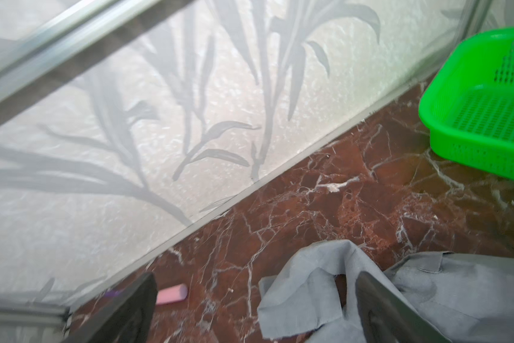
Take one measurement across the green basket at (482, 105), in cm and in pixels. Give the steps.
Physical size: about 24.7 cm
Edge pixels: (481, 33), (481, 169)
Size in the image = 169 - 33 = 136 px
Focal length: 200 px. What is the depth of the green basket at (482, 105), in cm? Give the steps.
Depth = focal length * physical size / size in the image = 200 * 24.7 / 136 = 36.3 cm
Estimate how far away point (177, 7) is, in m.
0.268
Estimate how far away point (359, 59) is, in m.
0.436
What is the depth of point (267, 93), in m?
0.398
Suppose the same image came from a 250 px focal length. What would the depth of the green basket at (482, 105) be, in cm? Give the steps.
Depth = focal length * physical size / size in the image = 250 * 24.7 / 136 = 45.4 cm
